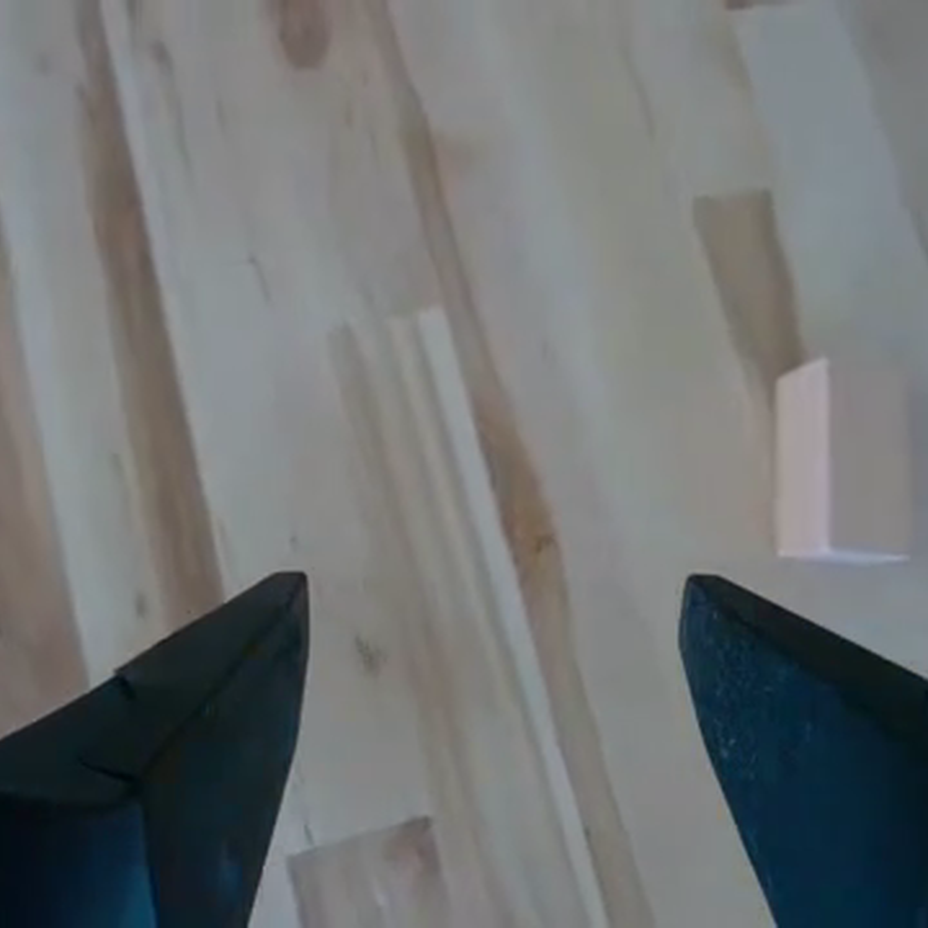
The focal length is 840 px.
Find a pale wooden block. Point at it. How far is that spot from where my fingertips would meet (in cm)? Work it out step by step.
Where the fingertips would meet: pixel (511, 618), depth ~ 11.0 cm
Pale wooden block: pixel (844, 411), depth ~ 24.8 cm
Forward = object depth - fingertip depth = 24.8 - 11.0 = 13.8 cm
Right of the fingertips ~ 11.2 cm
Down from the fingertips ~ -3.7 cm
Total distance = sqrt(forward**2 + right**2 + down**2) = sqrt(13.8**2 + 11.2**2 + (-3.7)**2) = 18.2 cm
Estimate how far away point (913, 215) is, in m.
0.294
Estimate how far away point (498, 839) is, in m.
0.246
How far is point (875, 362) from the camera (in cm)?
28.3
